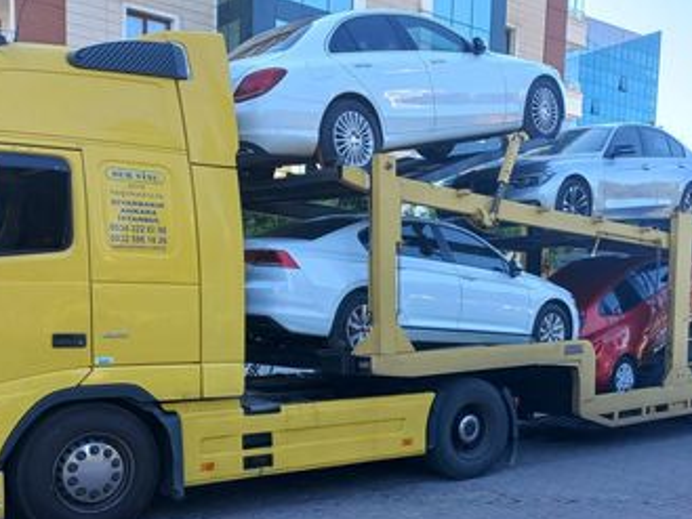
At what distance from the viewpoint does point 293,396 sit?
7303 millimetres

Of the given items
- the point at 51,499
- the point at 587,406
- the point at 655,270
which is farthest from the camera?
the point at 655,270

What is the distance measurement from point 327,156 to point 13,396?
9.43 ft

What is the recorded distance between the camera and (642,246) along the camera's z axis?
32.6 ft

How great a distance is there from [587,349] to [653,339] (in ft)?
6.24

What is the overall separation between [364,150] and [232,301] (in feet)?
6.11

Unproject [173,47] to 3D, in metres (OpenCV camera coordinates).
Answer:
(-1.19, -1.47, 6.09)

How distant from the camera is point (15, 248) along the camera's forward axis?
543 cm

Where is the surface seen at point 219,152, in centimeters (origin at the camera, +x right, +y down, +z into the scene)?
(-88, -75, 613)

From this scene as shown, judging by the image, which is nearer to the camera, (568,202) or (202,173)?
(202,173)

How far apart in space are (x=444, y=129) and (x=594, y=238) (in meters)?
2.41

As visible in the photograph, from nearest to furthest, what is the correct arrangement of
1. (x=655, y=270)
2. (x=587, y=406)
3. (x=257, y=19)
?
1. (x=587, y=406)
2. (x=655, y=270)
3. (x=257, y=19)

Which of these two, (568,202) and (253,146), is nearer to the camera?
(253,146)

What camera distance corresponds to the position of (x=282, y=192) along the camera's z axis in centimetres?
731

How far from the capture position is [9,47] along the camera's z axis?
5.60 m

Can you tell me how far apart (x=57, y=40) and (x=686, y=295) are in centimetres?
1499

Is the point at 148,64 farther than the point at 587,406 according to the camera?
No

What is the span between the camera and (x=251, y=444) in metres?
6.22

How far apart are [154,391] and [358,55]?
325cm

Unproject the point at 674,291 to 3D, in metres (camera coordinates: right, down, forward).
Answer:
(3.87, 0.37, 9.86)

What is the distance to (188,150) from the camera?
236 inches

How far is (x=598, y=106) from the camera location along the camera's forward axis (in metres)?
69.5

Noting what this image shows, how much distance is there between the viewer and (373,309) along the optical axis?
267 inches
